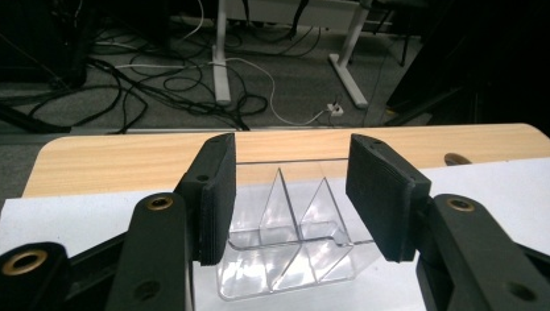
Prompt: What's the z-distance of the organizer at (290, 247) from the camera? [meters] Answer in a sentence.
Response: From where the picture was taken, the organizer at (290, 247) is about 0.165 meters away.

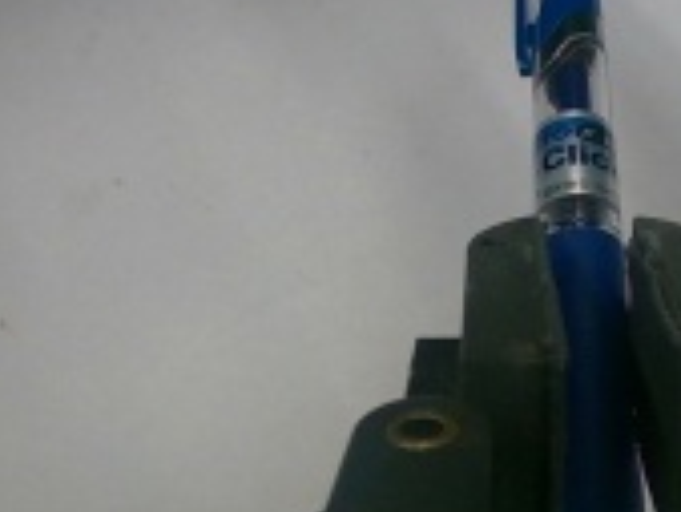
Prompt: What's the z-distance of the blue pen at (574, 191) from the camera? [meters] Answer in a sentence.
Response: From where the picture was taken, the blue pen at (574, 191) is about 0.100 meters away.

